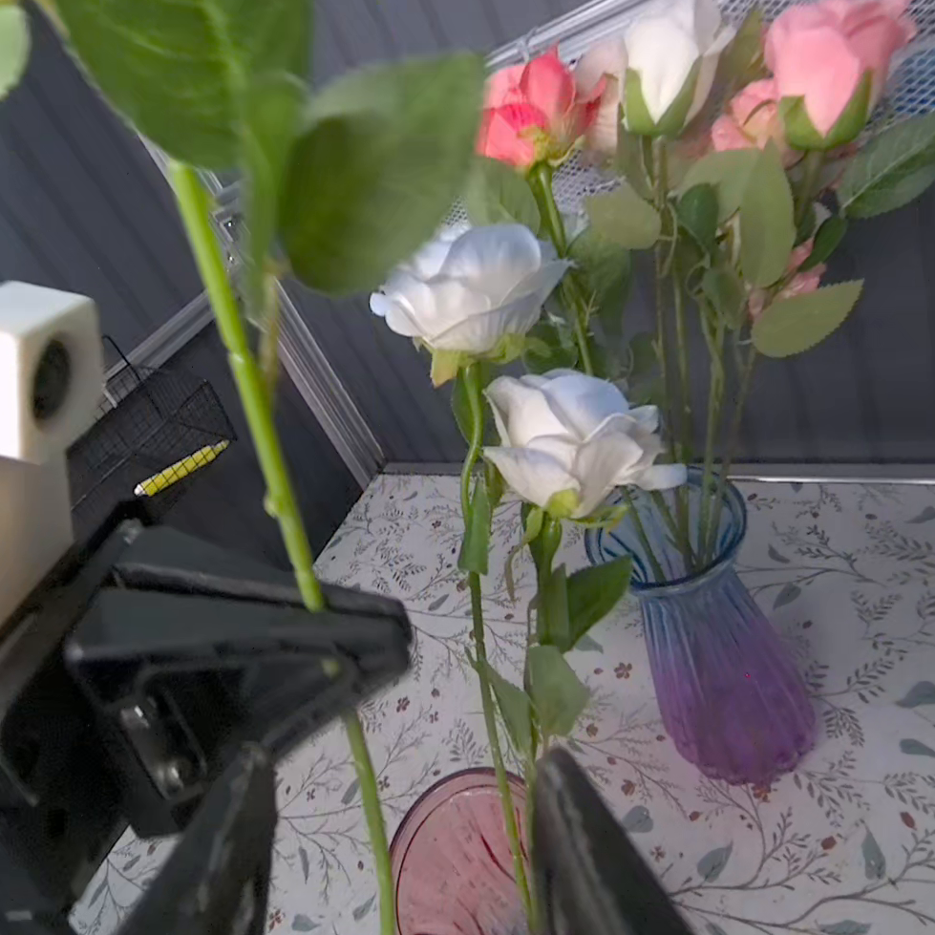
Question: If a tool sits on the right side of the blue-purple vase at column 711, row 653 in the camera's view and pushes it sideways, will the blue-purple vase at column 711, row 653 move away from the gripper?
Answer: no

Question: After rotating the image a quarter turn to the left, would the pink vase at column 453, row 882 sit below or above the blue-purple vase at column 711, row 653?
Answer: below

